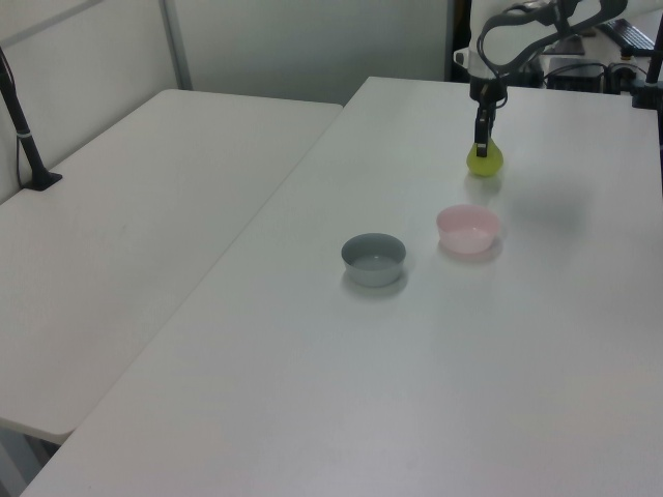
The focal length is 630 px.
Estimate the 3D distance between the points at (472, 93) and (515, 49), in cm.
21.4
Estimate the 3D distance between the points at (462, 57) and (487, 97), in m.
0.098
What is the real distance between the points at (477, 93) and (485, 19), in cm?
15.3
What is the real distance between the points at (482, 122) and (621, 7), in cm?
35.9
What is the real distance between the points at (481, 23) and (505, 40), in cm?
12.9
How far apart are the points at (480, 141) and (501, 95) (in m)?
0.100
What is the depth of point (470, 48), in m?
1.239
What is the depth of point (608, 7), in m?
0.973
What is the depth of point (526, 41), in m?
1.066
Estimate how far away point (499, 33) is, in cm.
108.4
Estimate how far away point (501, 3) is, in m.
1.160
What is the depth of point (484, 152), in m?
1.349
